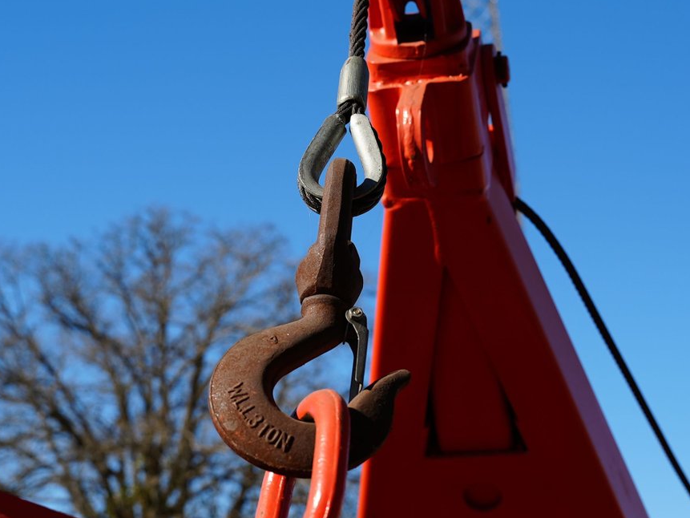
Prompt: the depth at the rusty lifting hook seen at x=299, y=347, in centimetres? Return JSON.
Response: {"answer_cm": 102.4}

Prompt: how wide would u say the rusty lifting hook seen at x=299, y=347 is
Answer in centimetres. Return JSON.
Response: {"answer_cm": 10.8}

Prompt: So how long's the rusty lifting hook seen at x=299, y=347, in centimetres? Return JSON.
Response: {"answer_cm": 20.1}

